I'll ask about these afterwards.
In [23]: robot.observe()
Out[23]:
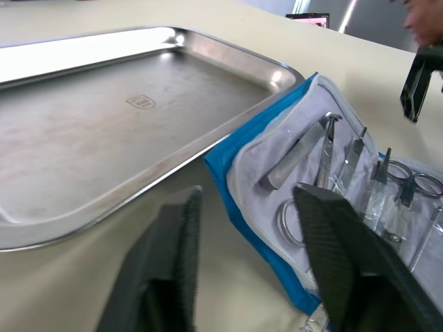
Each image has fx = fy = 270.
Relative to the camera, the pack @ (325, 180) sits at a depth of sixteen centimetres.
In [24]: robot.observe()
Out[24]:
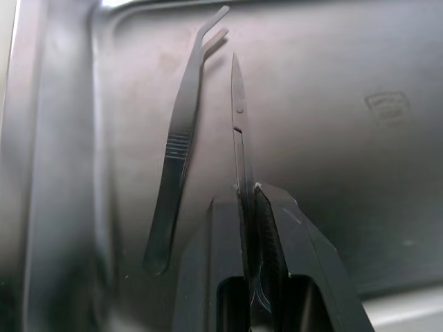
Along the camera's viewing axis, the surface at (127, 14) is fifteen centimetres out.
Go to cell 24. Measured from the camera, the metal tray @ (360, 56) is fifteen centimetres away.
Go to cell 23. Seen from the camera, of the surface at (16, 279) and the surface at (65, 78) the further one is the surface at (65, 78).
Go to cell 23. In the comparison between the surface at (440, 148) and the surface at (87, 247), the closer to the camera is the surface at (87, 247).
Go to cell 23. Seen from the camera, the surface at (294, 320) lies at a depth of twelve centimetres.
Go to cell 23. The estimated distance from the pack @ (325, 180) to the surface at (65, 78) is twenty-five centimetres.
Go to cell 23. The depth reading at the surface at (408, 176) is twenty-one centimetres.
